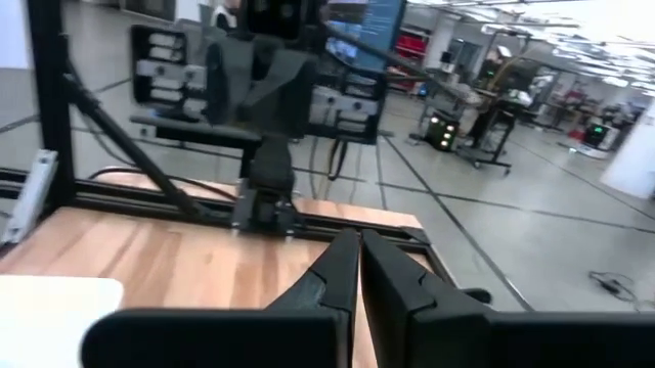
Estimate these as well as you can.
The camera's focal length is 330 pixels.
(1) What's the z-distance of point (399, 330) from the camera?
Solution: 0.067 meters.
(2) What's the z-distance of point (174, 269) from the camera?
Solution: 0.527 meters.
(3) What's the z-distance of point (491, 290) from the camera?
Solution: 2.241 meters.
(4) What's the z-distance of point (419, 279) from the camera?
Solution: 0.070 meters.
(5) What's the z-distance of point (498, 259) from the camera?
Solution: 2.645 meters.
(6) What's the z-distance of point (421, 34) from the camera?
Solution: 5.533 meters.
